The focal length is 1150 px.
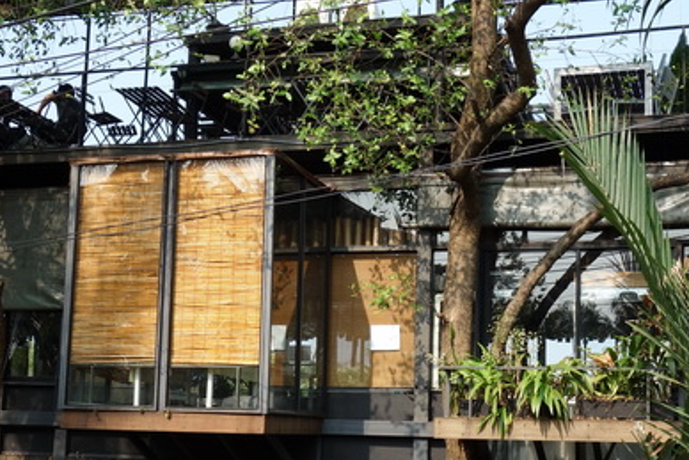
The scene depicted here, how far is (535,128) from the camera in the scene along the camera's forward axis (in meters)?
8.21

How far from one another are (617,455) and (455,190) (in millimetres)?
3954

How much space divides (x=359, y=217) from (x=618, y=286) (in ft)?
12.3

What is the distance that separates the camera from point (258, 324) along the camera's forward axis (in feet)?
47.9

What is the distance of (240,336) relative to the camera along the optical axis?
14657 millimetres

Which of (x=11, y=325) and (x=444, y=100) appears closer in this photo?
(x=444, y=100)

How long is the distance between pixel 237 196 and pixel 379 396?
3409 mm

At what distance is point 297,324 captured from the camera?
50.6 ft

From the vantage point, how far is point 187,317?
588 inches

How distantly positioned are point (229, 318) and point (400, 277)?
2670mm

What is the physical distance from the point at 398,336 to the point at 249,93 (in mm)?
4086

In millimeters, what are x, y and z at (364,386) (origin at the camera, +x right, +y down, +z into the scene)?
(284, 2182, 15912)

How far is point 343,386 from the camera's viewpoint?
629 inches

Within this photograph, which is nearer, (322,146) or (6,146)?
(322,146)

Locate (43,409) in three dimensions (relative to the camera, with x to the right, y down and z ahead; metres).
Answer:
(-4.49, 2.68, 16.90)

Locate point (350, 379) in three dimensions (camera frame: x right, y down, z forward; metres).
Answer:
(0.09, 2.09, 15.98)

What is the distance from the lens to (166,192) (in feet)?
50.5

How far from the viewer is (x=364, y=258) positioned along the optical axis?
643 inches

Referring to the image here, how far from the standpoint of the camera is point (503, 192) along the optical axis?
15.5 metres

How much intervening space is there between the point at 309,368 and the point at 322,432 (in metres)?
0.91
